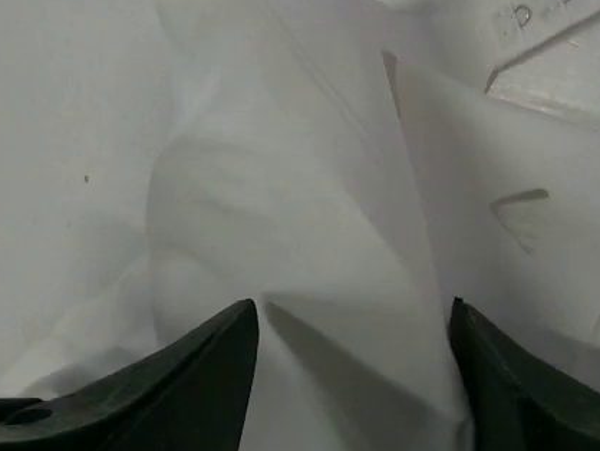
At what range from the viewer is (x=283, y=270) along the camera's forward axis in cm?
15.1

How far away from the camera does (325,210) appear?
140 millimetres

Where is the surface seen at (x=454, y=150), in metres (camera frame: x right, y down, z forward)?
(0.042, -0.020, 0.150)

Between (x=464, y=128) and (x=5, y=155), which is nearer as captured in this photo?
(x=464, y=128)

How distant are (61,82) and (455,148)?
180mm

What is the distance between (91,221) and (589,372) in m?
0.197

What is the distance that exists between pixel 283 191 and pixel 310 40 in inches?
1.50

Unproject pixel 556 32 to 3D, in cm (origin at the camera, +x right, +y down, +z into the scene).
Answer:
(6.3, -4.8, 13.4)

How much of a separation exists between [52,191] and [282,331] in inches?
5.98

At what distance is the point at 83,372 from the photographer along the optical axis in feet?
0.817

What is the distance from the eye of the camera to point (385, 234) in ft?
0.433

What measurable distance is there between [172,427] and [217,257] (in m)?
0.082

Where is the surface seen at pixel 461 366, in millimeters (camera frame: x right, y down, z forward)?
(37, 32, 124)

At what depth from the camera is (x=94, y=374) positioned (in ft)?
0.804

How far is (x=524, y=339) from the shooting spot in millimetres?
139

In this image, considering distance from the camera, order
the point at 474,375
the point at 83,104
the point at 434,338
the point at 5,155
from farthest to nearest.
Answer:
the point at 5,155 > the point at 83,104 > the point at 434,338 > the point at 474,375

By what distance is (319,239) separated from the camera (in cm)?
14.2

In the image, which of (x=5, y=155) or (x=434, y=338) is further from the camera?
(x=5, y=155)

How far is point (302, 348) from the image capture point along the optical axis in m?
0.152

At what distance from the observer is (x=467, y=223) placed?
5.84 inches

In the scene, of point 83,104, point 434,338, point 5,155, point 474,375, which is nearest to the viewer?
point 474,375

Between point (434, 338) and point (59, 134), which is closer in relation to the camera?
point (434, 338)

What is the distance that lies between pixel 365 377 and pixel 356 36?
0.279 feet
